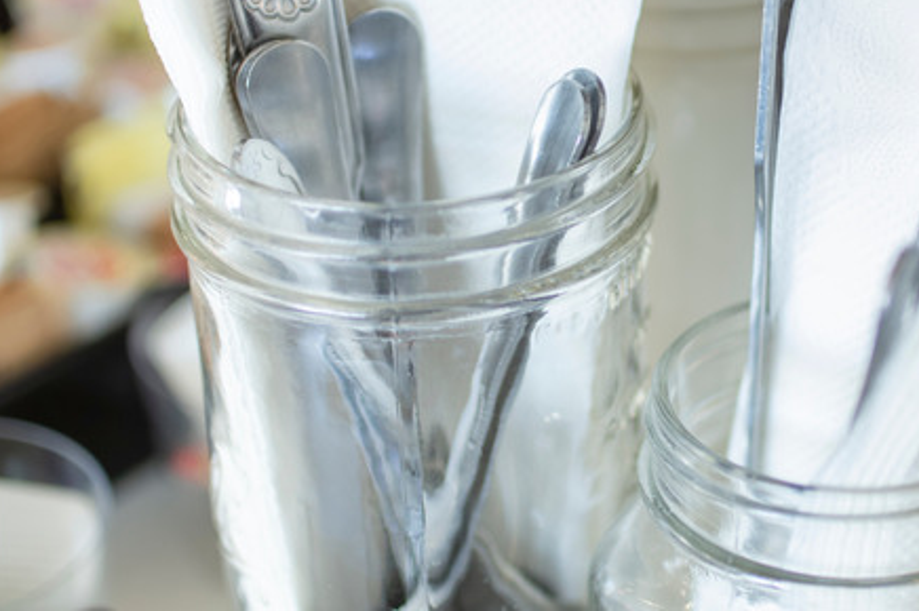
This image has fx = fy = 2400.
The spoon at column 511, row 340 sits 456 millimeters from the camera.
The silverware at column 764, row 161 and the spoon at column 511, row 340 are 60 millimeters apart.
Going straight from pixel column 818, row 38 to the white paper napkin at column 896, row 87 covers 19 millimeters.
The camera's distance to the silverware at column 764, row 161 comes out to 441 millimeters.
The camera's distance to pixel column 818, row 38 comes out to 430 millimeters.
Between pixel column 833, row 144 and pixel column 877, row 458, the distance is 57 millimeters.
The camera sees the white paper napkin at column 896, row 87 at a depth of 419 millimeters.
